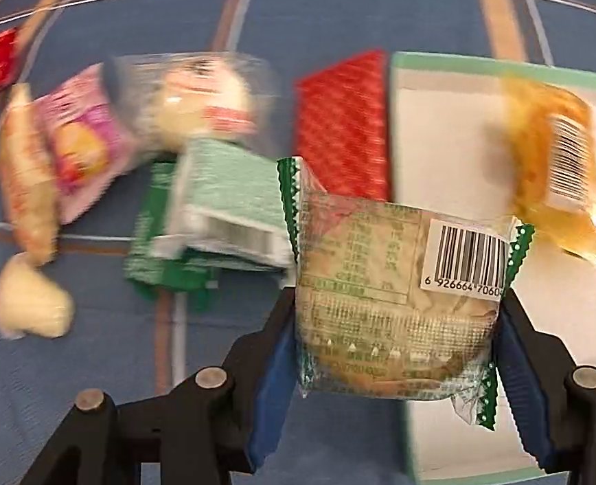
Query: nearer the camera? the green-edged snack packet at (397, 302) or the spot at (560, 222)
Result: the green-edged snack packet at (397, 302)
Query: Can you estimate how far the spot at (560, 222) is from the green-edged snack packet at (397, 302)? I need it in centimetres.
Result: approx. 12.9 cm
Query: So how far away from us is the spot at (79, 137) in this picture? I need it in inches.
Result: approx. 8.6 in
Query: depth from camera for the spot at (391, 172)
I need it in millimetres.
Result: approx. 198 mm
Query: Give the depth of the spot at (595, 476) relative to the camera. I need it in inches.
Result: approx. 1.8 in
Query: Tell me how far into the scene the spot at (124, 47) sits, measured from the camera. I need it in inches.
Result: approx. 11.2 in
